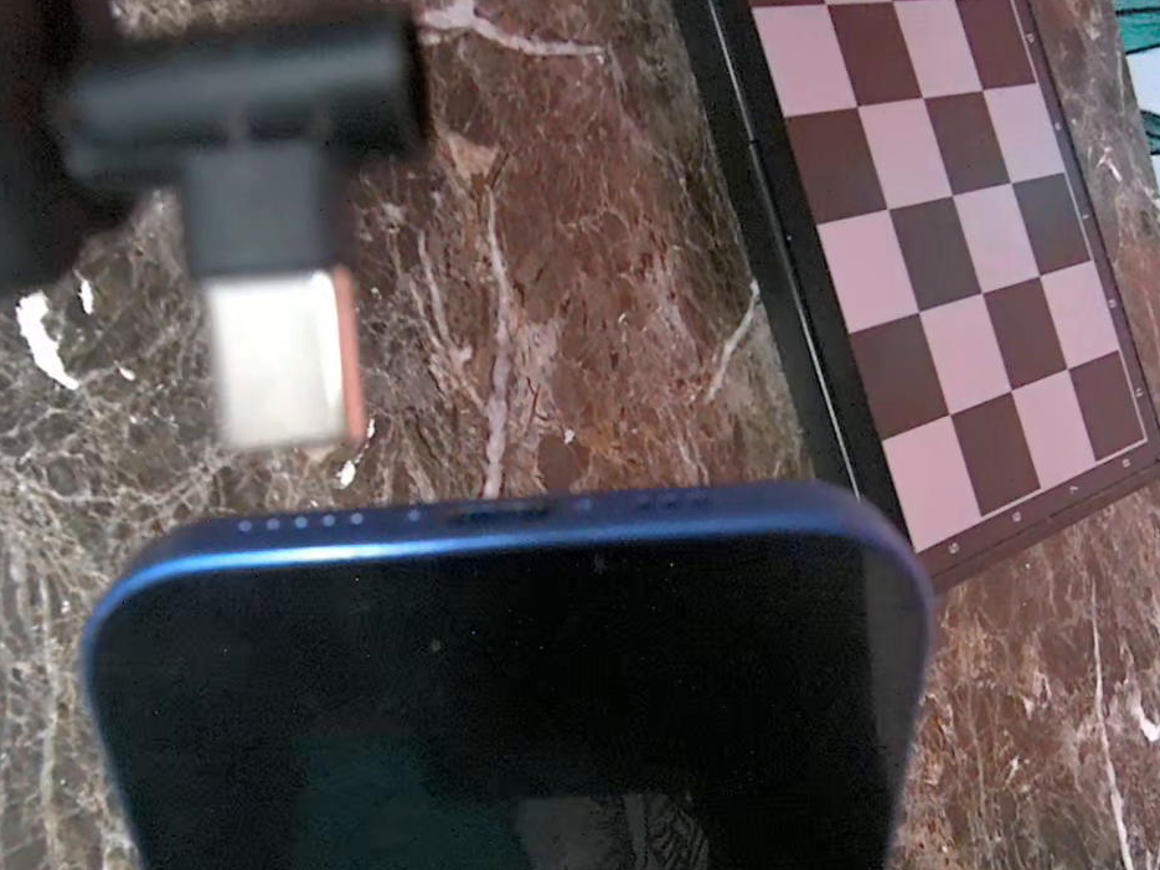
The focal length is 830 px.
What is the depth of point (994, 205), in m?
0.28
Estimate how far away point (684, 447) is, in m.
0.25
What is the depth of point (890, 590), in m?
0.07
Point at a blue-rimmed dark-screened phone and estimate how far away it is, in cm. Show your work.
Pixel: (508, 753)
Opposite edges: (142, 856), (883, 856)
Apparent span = 883 - 142 = 741 px
True span ≈ 6.7 cm
Distance = focal length × true span / apparent span = 830 × 6.7 / 741 = 7.5 cm
